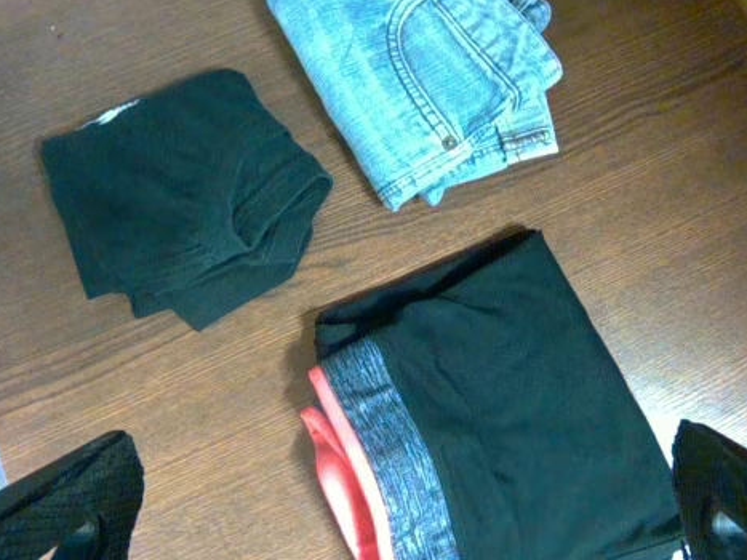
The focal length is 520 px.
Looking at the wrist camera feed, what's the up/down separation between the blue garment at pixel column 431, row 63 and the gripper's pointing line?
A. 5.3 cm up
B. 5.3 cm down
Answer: A.
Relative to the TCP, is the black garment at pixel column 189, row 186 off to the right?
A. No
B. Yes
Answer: A.
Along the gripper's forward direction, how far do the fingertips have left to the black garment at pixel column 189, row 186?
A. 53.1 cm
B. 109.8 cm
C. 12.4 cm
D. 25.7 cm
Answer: D.
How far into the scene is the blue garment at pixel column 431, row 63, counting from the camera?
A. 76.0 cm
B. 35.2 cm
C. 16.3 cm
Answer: B.
